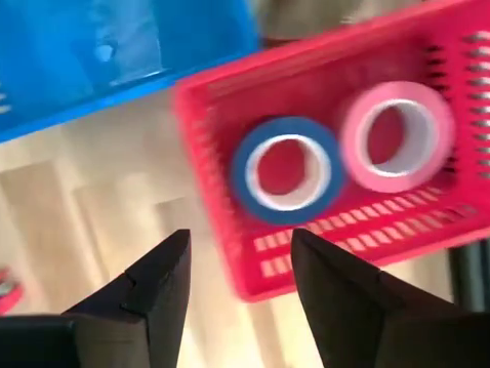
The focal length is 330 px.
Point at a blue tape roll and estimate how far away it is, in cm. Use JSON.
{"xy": [297, 128], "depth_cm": 17.6}
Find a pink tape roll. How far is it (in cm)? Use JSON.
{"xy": [394, 175], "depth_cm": 18.2}
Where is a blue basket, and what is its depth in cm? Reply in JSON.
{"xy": [10, 66], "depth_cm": 19.2}
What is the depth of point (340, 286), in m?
0.072
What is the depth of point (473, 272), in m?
0.209
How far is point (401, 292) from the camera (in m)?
0.064
